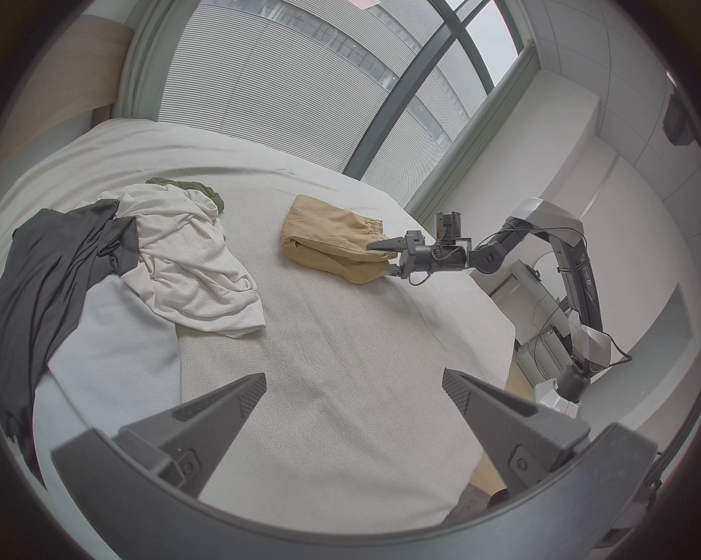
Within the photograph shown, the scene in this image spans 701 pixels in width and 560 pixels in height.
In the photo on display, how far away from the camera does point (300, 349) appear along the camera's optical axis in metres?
0.222

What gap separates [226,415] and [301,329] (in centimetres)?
19.0

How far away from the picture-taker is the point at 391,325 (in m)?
0.343

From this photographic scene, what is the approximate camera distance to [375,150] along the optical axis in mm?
1206

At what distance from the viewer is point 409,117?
3.593 feet

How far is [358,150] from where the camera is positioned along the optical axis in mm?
1259

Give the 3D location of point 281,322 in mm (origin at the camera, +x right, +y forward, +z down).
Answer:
(-89, 234, 55)

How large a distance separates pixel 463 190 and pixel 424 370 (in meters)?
2.036

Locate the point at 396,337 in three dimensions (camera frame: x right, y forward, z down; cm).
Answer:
(8.4, 32.6, 10.3)

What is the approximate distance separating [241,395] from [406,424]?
0.237 meters

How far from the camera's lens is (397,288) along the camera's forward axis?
17.50 inches

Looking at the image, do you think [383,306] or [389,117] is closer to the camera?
[383,306]

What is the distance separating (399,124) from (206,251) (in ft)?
5.052

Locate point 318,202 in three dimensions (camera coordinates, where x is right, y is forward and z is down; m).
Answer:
(-0.083, 0.486, -0.209)

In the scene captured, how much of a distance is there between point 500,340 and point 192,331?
0.899 metres

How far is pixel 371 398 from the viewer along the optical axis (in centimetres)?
21.8

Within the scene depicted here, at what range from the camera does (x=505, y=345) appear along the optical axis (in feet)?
1.964

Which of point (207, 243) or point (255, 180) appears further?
point (255, 180)

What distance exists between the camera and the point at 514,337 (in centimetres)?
75.9

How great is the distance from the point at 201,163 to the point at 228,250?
38.4 centimetres

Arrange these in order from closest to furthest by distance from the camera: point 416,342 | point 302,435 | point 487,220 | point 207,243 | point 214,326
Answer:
point 302,435 < point 214,326 < point 207,243 < point 416,342 < point 487,220

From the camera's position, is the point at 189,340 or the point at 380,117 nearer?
the point at 189,340

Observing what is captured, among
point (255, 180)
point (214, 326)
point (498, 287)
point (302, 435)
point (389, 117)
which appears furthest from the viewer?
point (498, 287)
